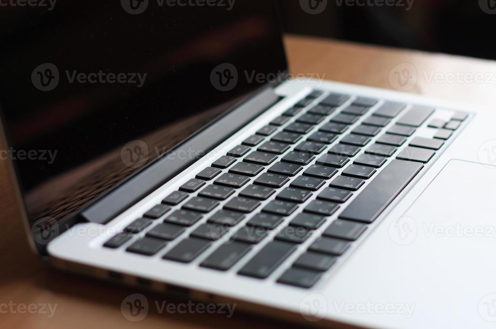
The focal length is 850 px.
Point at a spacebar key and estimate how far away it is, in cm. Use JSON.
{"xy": [382, 191], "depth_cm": 53.7}
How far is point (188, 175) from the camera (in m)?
0.560
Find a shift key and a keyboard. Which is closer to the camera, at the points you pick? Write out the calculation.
Shift key: at (268, 260), depth ≈ 46.6 cm
Keyboard: at (294, 189), depth ≈ 53.8 cm
Depths: 46.6 < 53.8
Answer: shift key
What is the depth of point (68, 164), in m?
0.508
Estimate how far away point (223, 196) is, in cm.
52.8
